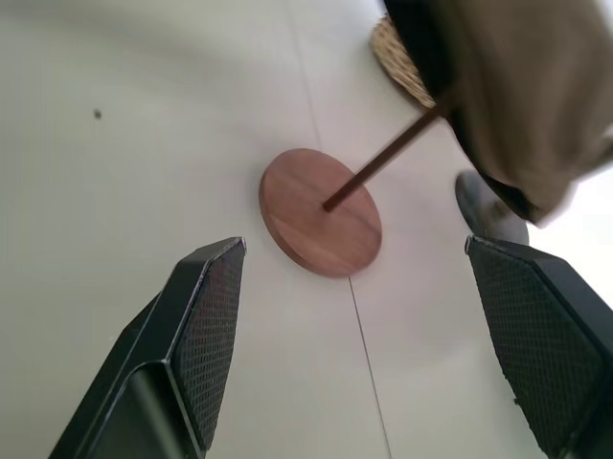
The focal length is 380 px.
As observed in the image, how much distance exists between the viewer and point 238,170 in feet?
1.174

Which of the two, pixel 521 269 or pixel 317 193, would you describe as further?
pixel 317 193

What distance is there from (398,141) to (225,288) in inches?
8.54

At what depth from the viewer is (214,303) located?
0.076m

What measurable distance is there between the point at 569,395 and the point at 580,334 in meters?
0.011

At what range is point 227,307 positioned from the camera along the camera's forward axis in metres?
0.087

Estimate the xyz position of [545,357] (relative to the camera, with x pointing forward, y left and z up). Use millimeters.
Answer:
(69, -45, -24)

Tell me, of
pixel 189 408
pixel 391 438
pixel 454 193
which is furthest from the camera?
pixel 454 193

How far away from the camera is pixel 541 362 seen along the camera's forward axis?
70 mm

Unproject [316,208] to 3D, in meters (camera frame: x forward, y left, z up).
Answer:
(0.365, -0.014, 0.019)

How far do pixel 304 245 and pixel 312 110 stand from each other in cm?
20.4

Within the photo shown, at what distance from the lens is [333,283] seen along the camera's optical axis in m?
0.358

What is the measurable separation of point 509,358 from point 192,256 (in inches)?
2.83

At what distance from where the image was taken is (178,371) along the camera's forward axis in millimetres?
60

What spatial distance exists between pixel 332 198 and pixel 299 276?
0.080 metres

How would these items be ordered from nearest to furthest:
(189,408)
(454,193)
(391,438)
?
(189,408) → (391,438) → (454,193)

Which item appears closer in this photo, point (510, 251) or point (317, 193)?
point (510, 251)

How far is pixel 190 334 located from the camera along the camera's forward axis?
6.4cm

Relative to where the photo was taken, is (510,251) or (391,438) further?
(391,438)

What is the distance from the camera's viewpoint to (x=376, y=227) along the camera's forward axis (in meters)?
0.397

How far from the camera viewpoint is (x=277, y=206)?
0.344 meters

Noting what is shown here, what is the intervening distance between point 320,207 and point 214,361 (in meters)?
0.298

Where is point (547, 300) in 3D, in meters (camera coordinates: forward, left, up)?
(0.068, -0.045, -0.013)
